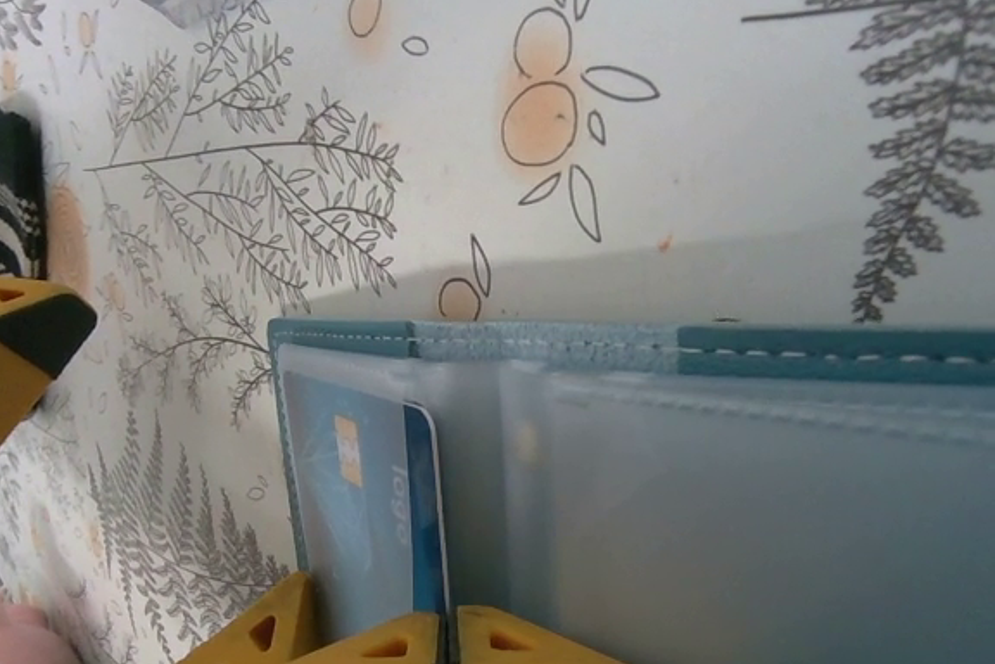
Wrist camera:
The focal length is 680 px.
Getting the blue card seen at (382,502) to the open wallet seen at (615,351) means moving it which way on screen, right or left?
Right
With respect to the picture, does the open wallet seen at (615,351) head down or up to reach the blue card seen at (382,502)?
Down
